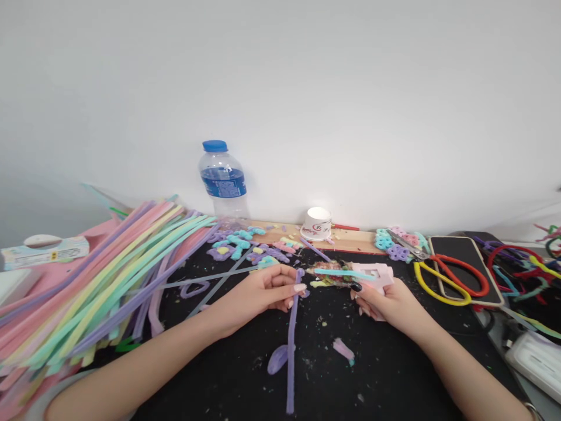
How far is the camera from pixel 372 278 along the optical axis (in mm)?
211

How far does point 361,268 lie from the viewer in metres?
0.220

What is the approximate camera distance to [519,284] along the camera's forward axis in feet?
0.814

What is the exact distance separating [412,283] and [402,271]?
0.103 feet

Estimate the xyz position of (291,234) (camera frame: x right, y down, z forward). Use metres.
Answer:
(0.026, 0.070, 0.411)

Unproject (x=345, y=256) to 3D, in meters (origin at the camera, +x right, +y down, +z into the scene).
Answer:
(0.128, 0.121, 0.347)

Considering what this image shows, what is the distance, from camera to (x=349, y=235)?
40.1cm

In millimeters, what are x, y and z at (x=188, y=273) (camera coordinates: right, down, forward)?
(-145, 138, 337)

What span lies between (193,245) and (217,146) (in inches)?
9.38

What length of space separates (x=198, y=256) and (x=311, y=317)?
23.3 centimetres

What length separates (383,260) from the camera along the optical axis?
33.9 cm

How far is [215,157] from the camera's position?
1.002ft

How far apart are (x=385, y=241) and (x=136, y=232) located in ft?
1.483

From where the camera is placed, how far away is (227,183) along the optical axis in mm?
315

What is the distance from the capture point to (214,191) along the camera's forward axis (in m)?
0.330

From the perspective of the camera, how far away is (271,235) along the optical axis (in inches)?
16.41

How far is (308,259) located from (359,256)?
10.2 cm

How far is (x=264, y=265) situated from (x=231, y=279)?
0.056 metres
